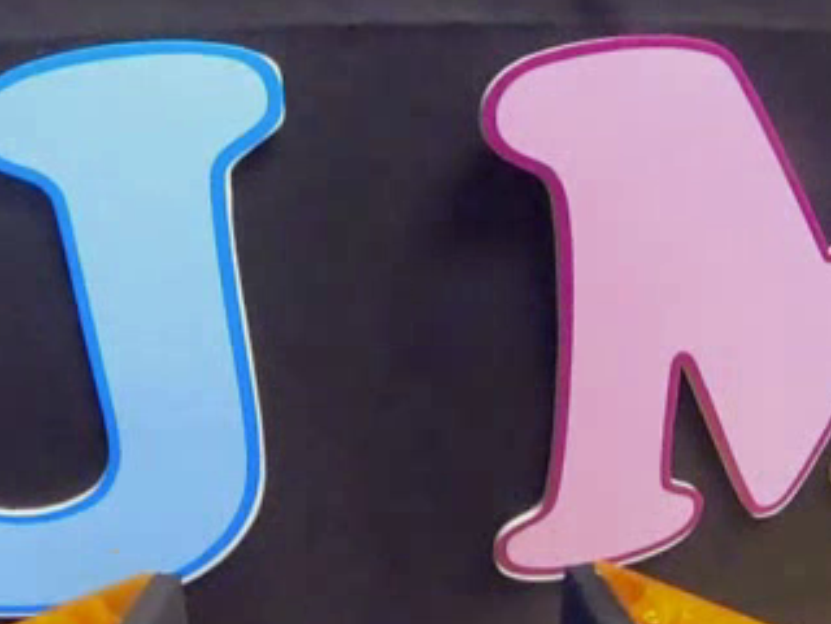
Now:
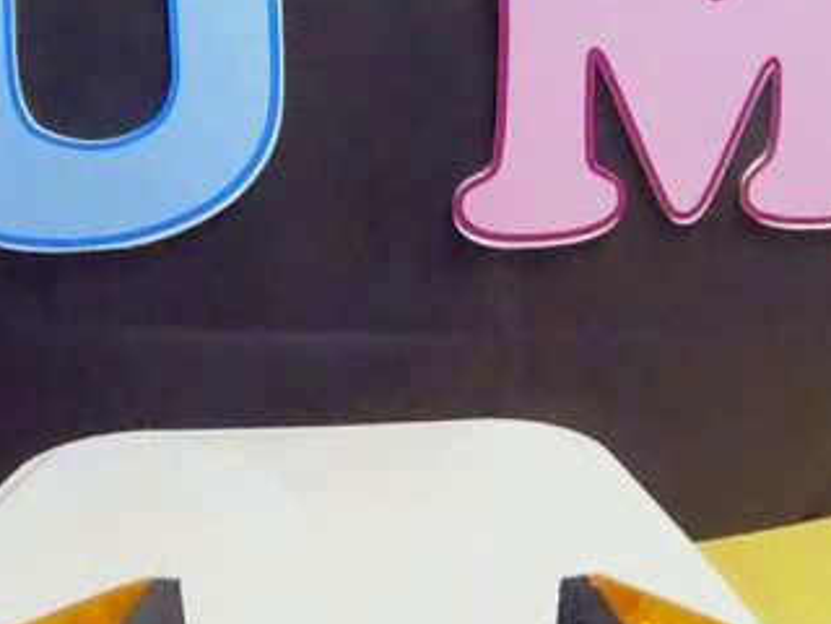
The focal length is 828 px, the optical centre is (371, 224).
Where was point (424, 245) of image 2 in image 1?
[451, 575]
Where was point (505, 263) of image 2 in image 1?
[551, 585]
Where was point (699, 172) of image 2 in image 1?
[791, 463]
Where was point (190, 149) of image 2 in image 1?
[151, 518]
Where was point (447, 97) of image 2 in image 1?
[476, 412]
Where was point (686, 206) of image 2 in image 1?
[772, 499]
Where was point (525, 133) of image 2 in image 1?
[587, 462]
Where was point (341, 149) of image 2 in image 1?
[349, 499]
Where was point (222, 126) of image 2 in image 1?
[187, 490]
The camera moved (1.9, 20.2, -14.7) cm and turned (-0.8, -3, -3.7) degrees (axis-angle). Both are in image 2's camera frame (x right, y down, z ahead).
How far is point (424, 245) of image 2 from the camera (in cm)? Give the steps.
Same point in image 1: (451, 575)
Lens distortion: too large to triangulate
Depth ≈ 55.7 cm
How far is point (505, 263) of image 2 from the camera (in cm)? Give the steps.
Same point in image 1: (551, 585)
Lens distortion: too large to triangulate
Depth ≈ 56.6 cm
